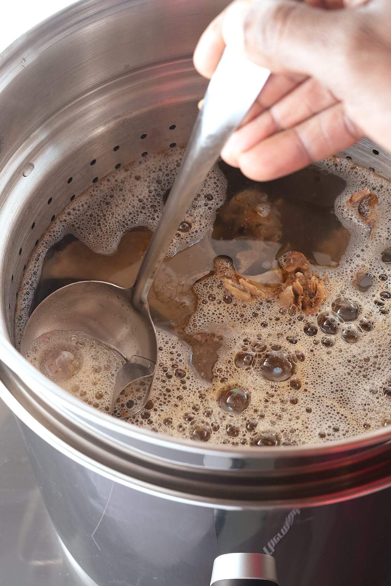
| the shredded turkey meat at pixel (301, 285) / the ladle handle at pixel (203, 153) distance | 0.145 m |
| the shredded turkey meat at pixel (301, 285) depth (from camera) | 0.574 m |
| further back: the ladle handle at pixel (203, 153) or the ladle at pixel (132, 303) | the ladle |
| the point at (227, 108) to the point at (371, 329) dist | 0.193 m |
| depth of the piece of meat at pixel (248, 218) | 0.618 m |
| further back: the point at (183, 124) or the point at (297, 492) | the point at (183, 124) |
| closer to viewer the point at (227, 108) vs the point at (371, 329) | the point at (227, 108) |
